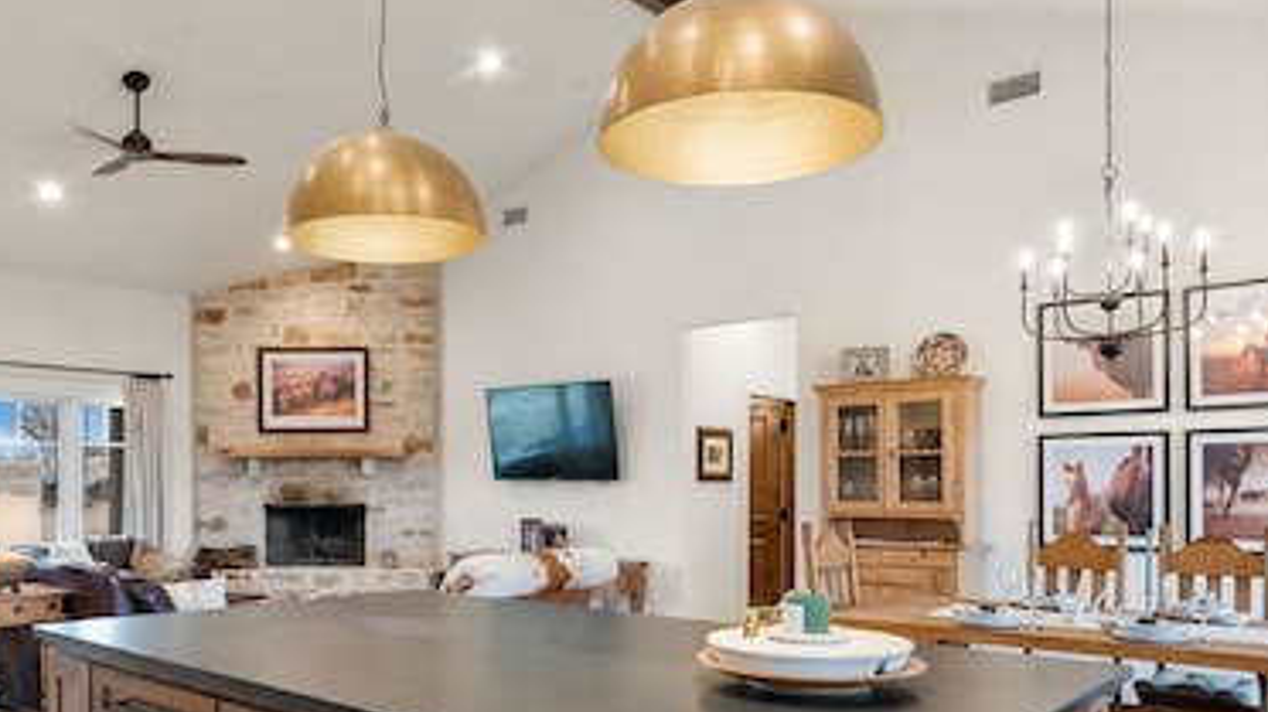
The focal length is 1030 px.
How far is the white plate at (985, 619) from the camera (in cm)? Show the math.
Edges: (951, 617), (1031, 618)
Real span ≈ 28.5 cm
Span in the image = √((1031 − 951)² + (618 − 617)²) = 80 px
Depth = focal length × real span ÷ span in the image = 1030 × 28.5 ÷ 80 = 366.9 cm
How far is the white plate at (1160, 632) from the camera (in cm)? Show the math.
Edges: (1110, 628), (1200, 637)
Real span ≈ 29.2 cm
Span in the image = √((1200 − 1110)² + (637 − 628)²) = 90 px
Depth = focal length × real span ÷ span in the image = 1030 × 29.2 ÷ 90 = 334.2 cm
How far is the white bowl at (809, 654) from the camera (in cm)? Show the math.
Edges: (704, 652), (913, 655)
Real span ≈ 35.6 cm
Span in the image = √((913 − 704)² + (655 − 652)²) = 209 px
Depth = focal length × real span ÷ span in the image = 1030 × 35.6 ÷ 209 = 175.4 cm
